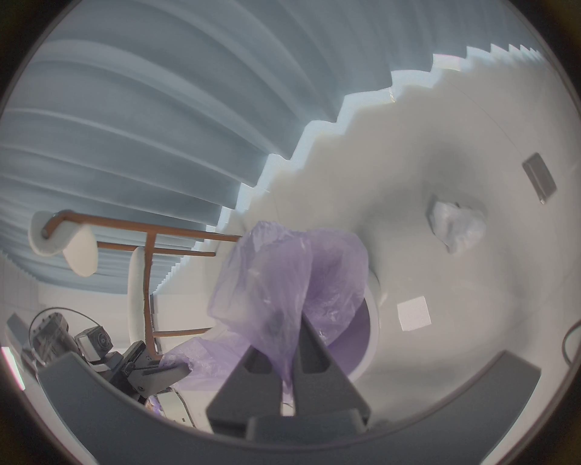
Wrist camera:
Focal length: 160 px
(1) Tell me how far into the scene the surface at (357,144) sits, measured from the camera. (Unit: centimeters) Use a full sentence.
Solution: Seen from the camera, the surface at (357,144) lies at a depth of 40.8 centimeters.
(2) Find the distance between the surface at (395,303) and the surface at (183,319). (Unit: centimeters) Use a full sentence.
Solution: The actual distance between the surface at (395,303) and the surface at (183,319) is close to 141.6 centimeters.
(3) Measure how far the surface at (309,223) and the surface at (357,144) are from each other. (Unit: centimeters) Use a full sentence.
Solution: The direct distance between the surface at (309,223) and the surface at (357,144) works out to 28.6 centimeters.
